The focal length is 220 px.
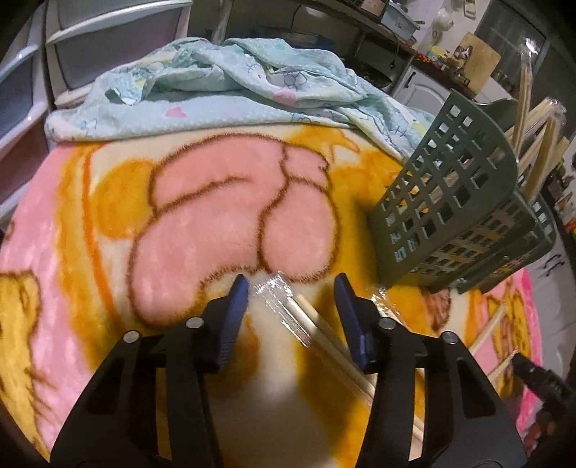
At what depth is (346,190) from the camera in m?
0.180

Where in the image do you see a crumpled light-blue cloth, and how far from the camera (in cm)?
(223,83), 20.2 cm

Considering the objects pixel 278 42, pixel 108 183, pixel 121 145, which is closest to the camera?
pixel 108 183

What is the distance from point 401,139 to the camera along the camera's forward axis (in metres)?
0.243

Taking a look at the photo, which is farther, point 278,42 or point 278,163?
point 278,42

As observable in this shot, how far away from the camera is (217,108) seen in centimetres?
19.2

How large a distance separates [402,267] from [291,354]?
83 millimetres

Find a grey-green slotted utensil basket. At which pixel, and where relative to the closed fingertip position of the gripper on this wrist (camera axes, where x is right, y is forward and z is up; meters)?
[457, 202], offset (0.086, -0.043, 0.049)

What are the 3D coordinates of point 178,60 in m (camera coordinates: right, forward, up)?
(-0.140, 0.196, 0.216)

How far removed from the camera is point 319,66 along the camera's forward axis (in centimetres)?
22.3

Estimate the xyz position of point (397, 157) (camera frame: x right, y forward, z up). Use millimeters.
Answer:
(134, 237, 88)

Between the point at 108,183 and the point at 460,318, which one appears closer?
the point at 108,183

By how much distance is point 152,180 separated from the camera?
5.23 inches

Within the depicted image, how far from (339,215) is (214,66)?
20.5cm

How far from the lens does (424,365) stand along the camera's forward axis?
55 millimetres

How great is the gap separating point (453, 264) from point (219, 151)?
0.194 metres

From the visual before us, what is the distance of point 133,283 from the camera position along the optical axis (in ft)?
0.315

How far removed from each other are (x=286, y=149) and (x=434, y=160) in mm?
123

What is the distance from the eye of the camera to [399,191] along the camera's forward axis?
0.463ft
